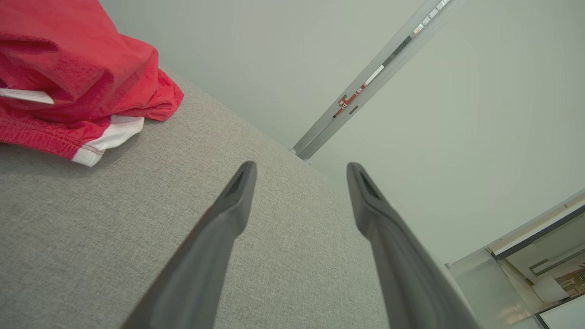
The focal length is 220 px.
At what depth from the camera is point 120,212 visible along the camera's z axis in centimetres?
18.6

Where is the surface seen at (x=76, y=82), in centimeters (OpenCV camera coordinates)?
(-15.1, -5.3, 14.9)

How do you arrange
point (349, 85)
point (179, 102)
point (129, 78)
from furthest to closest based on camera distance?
point (349, 85) → point (179, 102) → point (129, 78)

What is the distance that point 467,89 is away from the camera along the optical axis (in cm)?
67.1

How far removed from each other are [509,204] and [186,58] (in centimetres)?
133.2

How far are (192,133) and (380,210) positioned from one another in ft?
0.957

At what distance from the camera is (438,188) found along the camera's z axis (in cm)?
85.9

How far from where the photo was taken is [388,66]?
65.3 centimetres

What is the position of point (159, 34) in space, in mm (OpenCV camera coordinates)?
(-385, -359, 633)

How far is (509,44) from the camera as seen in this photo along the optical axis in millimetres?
603

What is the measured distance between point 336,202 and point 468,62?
59.8 centimetres

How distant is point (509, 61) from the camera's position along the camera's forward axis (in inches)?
24.58

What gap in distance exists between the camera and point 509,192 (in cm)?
85.0

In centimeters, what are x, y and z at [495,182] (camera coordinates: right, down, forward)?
(78.3, 9.5, 83.1)

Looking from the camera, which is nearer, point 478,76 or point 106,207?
point 106,207

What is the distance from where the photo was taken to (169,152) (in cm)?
26.1

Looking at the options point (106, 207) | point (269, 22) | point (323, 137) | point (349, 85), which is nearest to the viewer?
point (106, 207)

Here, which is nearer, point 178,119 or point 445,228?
point 178,119

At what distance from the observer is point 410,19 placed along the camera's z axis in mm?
590

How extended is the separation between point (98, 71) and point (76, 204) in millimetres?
105

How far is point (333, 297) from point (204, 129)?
0.949 ft

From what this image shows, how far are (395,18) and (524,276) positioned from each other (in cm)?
444.0

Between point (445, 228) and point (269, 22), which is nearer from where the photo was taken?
point (269, 22)
